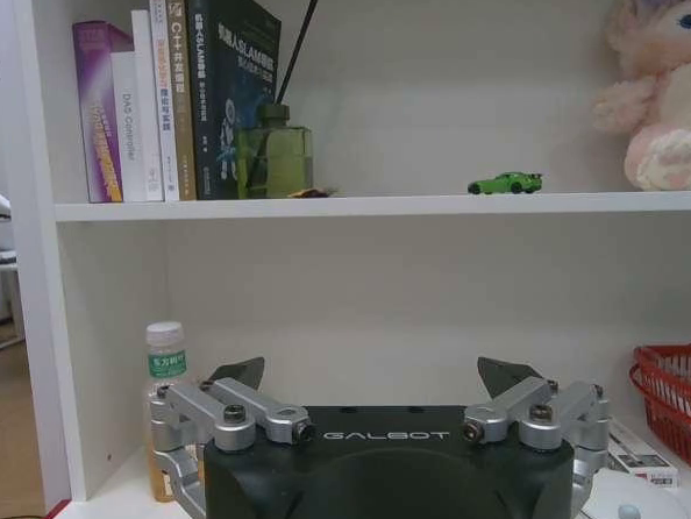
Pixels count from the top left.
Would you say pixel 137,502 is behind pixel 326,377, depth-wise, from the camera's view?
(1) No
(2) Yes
(1) No
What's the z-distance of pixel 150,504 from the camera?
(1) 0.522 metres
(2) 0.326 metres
(1) 0.522 metres
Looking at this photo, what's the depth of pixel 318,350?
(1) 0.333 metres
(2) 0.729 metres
(2) 0.729 metres
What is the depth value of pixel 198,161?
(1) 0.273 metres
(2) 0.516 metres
(2) 0.516 metres
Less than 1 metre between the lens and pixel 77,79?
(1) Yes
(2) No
(1) Yes
